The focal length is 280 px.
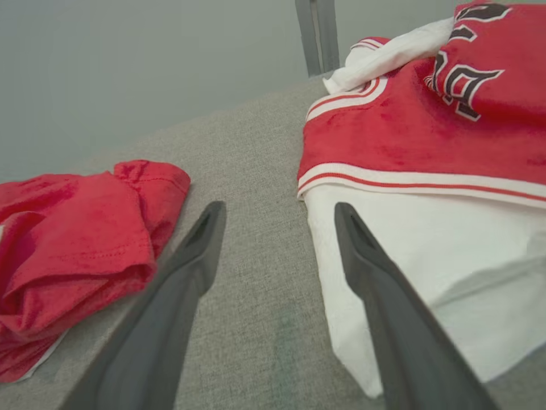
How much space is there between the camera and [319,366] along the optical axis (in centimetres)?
13.1

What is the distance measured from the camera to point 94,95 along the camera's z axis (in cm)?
58.8

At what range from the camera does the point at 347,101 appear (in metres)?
0.24

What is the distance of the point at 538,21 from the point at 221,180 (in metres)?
0.26

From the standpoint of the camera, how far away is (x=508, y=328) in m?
0.12

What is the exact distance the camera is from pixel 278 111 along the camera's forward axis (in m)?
0.30

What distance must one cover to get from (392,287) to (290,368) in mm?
88

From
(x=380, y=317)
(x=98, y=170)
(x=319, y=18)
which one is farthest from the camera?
(x=319, y=18)

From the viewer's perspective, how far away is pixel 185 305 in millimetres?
73

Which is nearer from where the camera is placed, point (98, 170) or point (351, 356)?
point (351, 356)

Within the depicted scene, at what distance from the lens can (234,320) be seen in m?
0.15

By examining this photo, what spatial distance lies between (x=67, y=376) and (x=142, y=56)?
58.9cm

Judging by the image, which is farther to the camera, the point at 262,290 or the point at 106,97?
the point at 106,97

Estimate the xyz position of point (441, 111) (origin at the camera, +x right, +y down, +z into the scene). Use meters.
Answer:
(0.125, -0.069, 0.203)

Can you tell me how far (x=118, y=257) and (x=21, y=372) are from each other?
91 mm

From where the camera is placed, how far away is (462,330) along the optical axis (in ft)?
0.41

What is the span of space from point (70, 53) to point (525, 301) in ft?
2.43

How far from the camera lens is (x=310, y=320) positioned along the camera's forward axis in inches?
5.71

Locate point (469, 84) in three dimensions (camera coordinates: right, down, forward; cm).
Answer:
(13.1, -8.0, 18.0)

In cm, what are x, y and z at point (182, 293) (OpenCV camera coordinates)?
(-2.3, 2.3, 7.2)

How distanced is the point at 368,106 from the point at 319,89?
97mm

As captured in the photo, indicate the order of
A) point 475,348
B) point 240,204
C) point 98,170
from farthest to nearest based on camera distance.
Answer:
point 98,170 → point 240,204 → point 475,348

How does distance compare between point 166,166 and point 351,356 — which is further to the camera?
point 166,166
